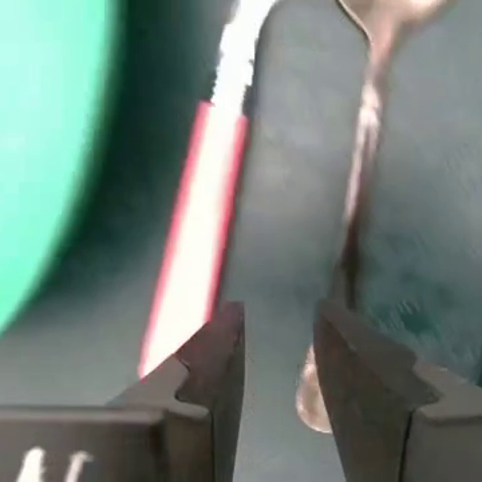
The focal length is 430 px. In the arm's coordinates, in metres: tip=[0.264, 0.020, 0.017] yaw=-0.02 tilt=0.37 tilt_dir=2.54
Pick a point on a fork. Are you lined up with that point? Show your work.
Fork: at (193, 241)
Where the gripper would land: (292, 294)
Gap right in the picture ≈ -0.026 m
Gap up in the picture ≈ 0.016 m
Picture right, in the arm's axes = (cos(yaw), sin(yaw)) = (cos(-0.02), sin(-0.02)) = (1.000, -0.020)
Picture up, in the arm's axes = (-sin(yaw), cos(yaw)) = (0.020, 1.000)
Move = gap right × picture right + gap up × picture up = -0.026 × (1.000, -0.020) + 0.016 × (0.020, 1.000) = (-0.026, 0.017) m
Target = tip + move = (0.264, 0.020) + (-0.026, 0.017) = (0.238, 0.037) m
Length of the move = √((-0.026)² + 0.017²) = 0.031 m
Lined up (within 0.02 m)? 0.031 ≥ 0.02, so no
